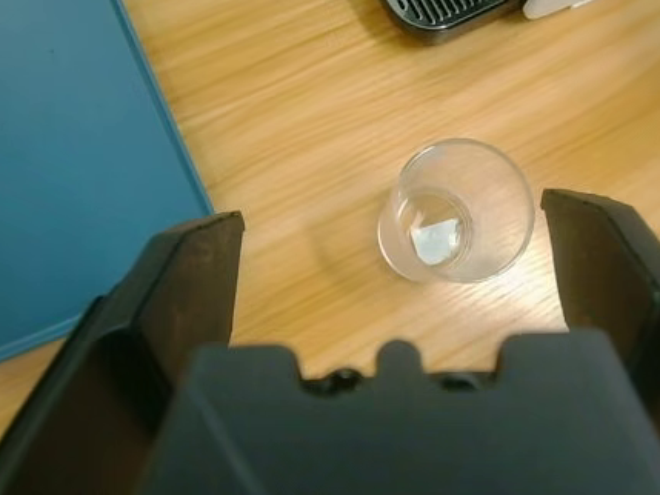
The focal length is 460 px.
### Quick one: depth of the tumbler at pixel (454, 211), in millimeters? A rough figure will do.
298

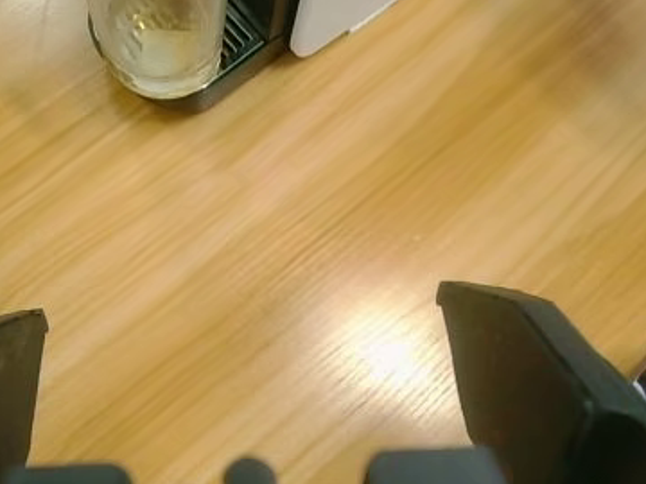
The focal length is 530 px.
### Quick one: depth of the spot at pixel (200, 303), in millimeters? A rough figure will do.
290

